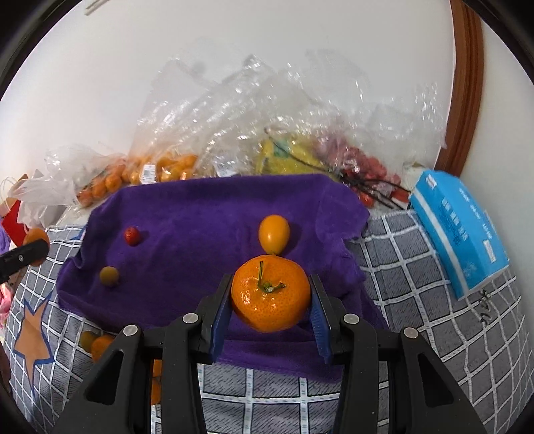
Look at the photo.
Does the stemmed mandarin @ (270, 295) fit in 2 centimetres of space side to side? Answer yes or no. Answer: no
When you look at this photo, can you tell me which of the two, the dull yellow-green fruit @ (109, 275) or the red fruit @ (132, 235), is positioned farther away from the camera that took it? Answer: It's the red fruit.
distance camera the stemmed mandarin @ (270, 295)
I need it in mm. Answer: 89 millimetres or so.
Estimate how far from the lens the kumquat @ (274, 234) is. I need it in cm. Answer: Estimated at 20.1 centimetres.
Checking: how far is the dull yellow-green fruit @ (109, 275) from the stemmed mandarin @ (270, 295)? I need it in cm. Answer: Best guess: 20.7 centimetres.
